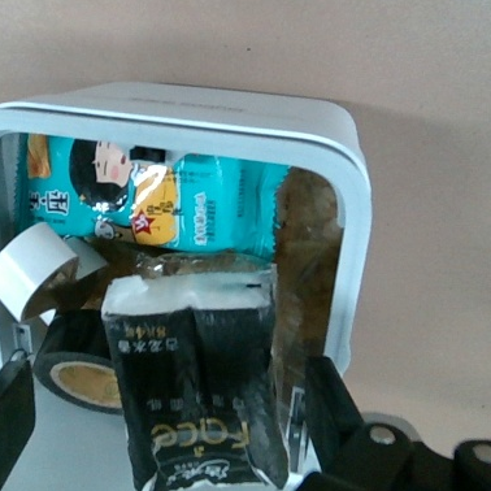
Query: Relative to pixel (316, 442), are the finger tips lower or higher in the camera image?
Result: Higher
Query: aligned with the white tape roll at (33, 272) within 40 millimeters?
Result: No
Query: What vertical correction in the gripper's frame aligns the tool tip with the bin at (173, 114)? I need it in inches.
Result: Up by 3.3 inches
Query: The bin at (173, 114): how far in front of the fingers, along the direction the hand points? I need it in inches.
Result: Approx. 0.8 inches
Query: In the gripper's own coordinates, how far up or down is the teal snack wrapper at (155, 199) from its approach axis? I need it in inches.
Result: Up by 2.0 inches
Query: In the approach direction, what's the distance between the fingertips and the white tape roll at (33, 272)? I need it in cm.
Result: Approx. 2.2 centimeters
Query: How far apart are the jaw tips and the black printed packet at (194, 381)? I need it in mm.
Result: Approx. 12 millimeters
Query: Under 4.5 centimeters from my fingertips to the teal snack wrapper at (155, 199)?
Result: No
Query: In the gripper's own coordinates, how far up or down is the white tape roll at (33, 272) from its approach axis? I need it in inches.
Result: Up by 1.1 inches
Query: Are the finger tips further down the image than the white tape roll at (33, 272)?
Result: Yes
